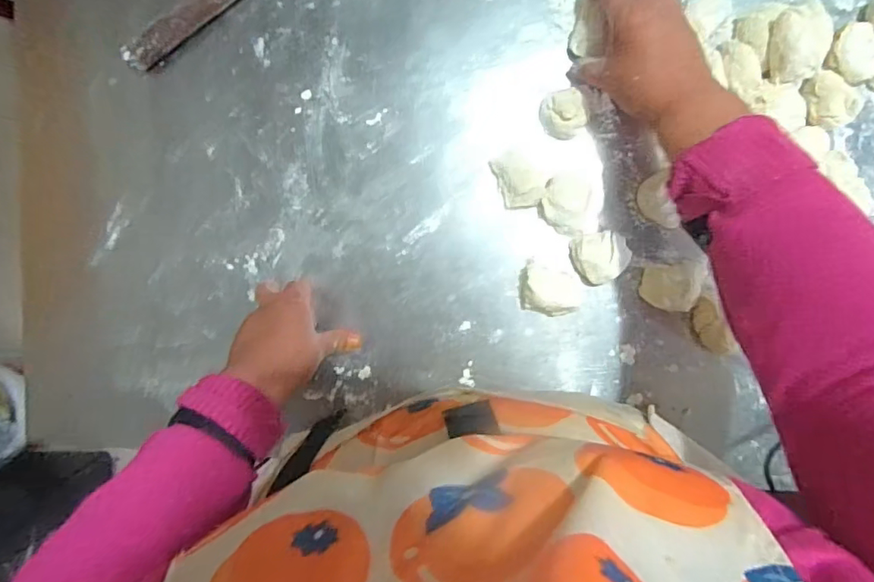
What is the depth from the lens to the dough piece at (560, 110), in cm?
49.7
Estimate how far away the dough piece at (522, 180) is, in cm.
50.2
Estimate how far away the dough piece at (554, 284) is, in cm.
50.4
